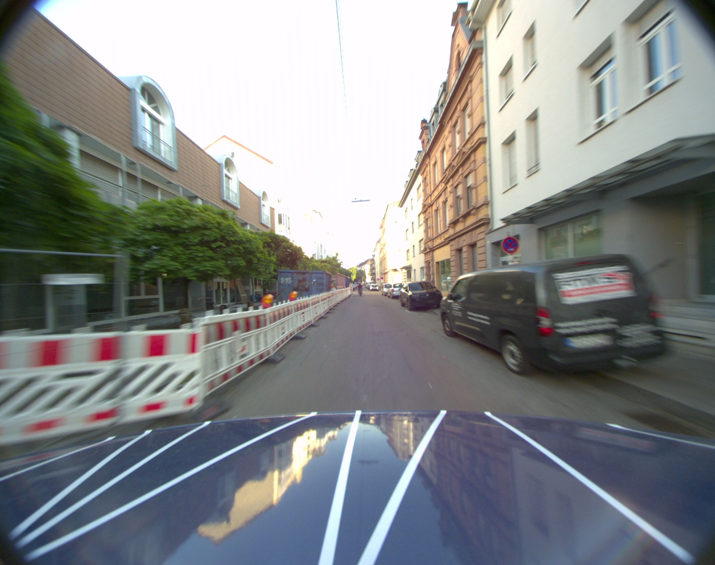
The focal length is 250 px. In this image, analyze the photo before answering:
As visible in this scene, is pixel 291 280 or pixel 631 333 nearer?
pixel 631 333

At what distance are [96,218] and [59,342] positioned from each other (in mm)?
7472

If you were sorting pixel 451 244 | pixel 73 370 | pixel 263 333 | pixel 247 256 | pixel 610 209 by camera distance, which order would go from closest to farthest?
pixel 73 370 < pixel 263 333 < pixel 610 209 < pixel 247 256 < pixel 451 244

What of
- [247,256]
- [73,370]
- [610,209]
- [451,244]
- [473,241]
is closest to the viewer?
[73,370]

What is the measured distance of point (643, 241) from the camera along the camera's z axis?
5217mm

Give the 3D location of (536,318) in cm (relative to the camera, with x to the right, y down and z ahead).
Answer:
(242, 45, 342)

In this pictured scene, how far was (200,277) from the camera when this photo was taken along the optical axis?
28.7ft

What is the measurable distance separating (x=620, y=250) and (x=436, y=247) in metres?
14.9

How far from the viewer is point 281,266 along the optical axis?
688 inches

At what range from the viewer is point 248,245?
9101mm

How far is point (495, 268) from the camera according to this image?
10.8 metres

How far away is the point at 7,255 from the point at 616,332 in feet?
26.7

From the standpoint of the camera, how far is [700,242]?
195 inches

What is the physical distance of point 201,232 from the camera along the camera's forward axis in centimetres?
796

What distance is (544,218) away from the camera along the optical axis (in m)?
7.51

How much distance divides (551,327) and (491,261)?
8372mm

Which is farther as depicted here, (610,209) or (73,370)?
(610,209)

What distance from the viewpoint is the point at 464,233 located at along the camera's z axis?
13485 mm

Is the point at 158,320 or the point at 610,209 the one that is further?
the point at 158,320

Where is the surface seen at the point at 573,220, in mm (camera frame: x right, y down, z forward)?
(5659, -1707, 6623)

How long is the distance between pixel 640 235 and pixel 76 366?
9.24m

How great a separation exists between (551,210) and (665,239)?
2.06 metres

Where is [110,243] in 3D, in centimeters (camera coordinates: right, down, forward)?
(-451, -75, 456)
